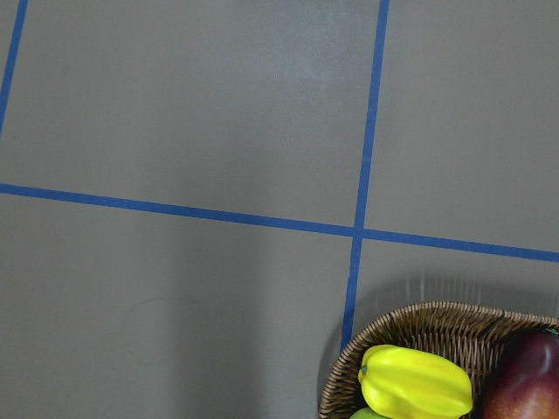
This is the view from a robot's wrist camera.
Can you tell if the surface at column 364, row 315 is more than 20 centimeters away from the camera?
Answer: Yes
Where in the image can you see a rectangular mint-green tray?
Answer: I don't see any rectangular mint-green tray in this image.
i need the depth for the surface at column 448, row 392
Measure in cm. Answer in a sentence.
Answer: That's 34.7 centimeters.
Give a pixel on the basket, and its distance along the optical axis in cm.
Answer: column 410, row 318, 38.1 centimeters
